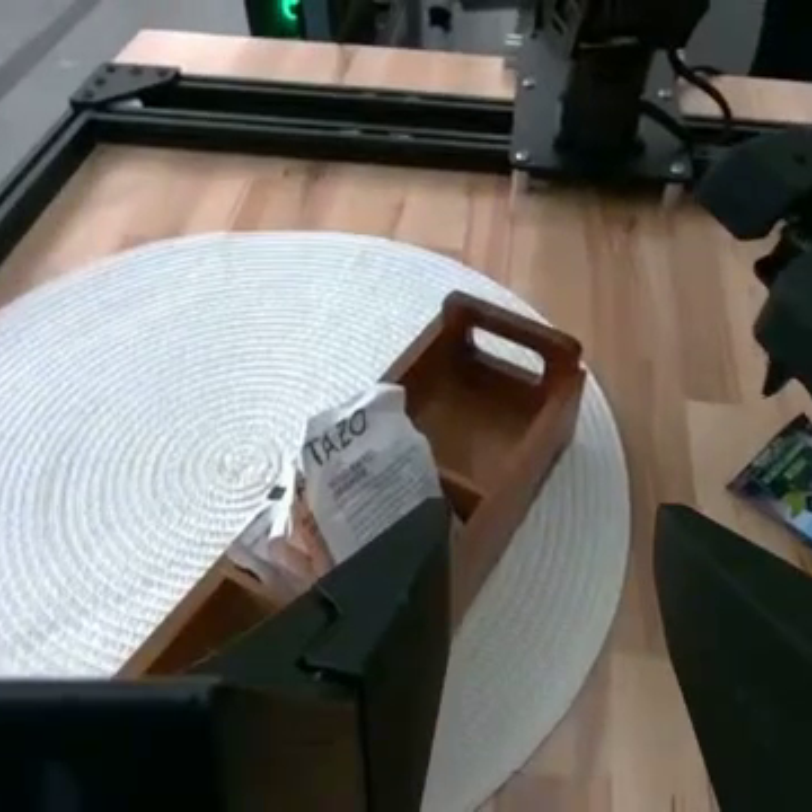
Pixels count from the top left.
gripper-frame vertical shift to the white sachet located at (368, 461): 5.2 cm down
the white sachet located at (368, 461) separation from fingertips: 16.6 cm
